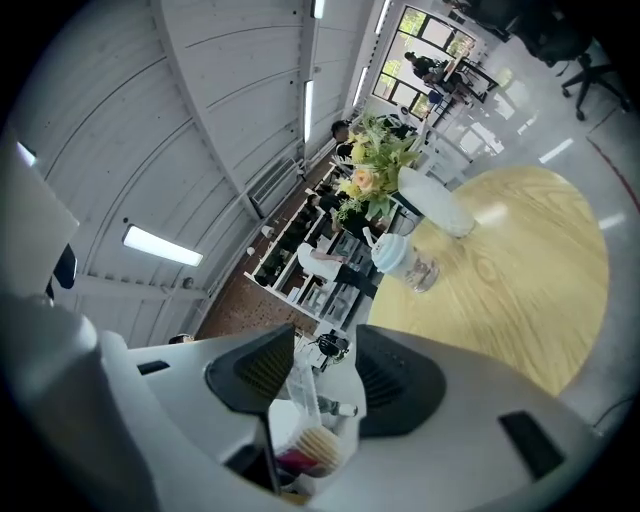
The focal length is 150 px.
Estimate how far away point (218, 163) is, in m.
1.614
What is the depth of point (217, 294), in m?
2.811
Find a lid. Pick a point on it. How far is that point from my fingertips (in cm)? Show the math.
Where the fingertips would meet: at (315, 323), depth ≈ 10.7 cm
Lid: at (387, 253), depth ≈ 30.2 cm
Ahead = object depth − fingertip depth = 30.2 − 10.7 = 19.5 cm
Right of the fingertips ≈ 13.7 cm
Down from the fingertips ≈ -5.1 cm
Distance = √(ahead² + right² + down²) = √(19.5² + 13.7² + (-5.1)²) = 24.4 cm
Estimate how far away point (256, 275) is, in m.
2.392
